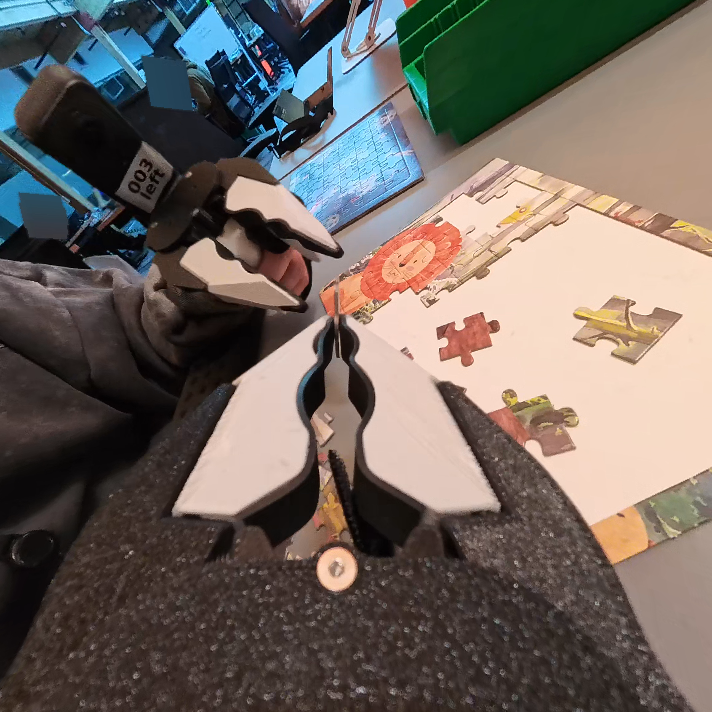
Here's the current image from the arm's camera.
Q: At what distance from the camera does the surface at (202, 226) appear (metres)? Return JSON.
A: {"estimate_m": 0.22}
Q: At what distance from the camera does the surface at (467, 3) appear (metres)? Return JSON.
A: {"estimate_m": 0.43}
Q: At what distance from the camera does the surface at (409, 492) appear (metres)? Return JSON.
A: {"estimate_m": 0.07}
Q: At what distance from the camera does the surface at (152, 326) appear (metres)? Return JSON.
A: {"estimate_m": 0.37}
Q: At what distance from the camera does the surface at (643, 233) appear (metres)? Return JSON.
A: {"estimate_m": 0.21}
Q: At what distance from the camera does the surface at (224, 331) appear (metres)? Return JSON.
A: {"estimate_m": 0.36}
